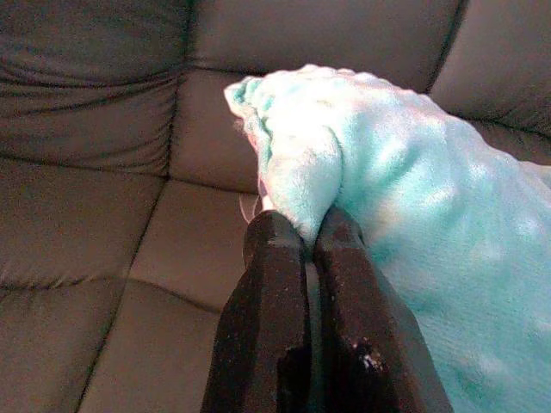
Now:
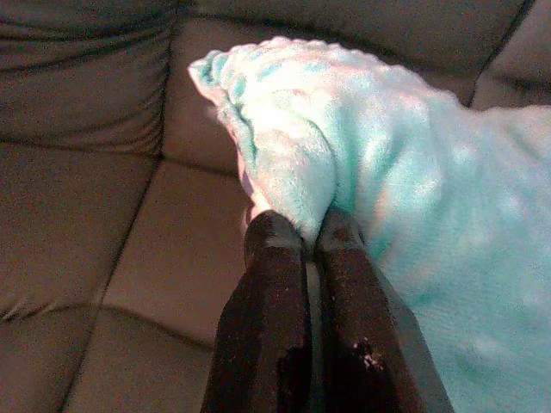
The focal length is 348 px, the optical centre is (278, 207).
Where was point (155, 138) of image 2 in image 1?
[162, 162]
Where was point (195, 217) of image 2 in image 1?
[196, 220]
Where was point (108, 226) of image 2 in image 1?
[130, 225]
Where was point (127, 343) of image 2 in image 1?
[149, 304]
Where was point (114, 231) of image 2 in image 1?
[134, 228]
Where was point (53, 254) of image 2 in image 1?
[90, 243]
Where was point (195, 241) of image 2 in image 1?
[197, 236]
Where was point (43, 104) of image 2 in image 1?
[79, 135]
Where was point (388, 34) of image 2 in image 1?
hidden
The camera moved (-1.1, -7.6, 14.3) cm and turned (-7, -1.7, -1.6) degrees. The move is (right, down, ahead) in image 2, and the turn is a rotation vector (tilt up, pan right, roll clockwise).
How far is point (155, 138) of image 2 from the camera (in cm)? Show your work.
In image 1: (162, 162)
Lens distortion: small
Without the rotation = (162, 162) rotated by (7, 1.7, 1.6) degrees = (173, 115)
Parallax in y = 115 - 138 = -23 px
Pixels from centre = 115 - 207 = -92 px
Depth = (focal length · move down - pixels from centre · move ahead) / parallax = (348 · (-7.6) - (-92) · 14.3) / (-23) = (-2644.8 - (-1315.6)) / (-23) = -1329.2 / (-23) = 57.8 cm
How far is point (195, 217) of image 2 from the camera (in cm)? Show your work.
In image 1: (196, 220)
Lens distortion: small
Without the rotation = (196, 220) rotated by (7, 1.7, 1.6) degrees = (207, 175)
Parallax in y = 175 - 217 = -42 px
Pixels from centre = 175 - 207 = -32 px
Depth = (focal length · move down - pixels from centre · move ahead) / parallax = (348 · (-7.6) - (-32) · 14.3) / (-42) = (-2644.8 - (-457.6)) / (-42) = -2187.2 / (-42) = 52.1 cm
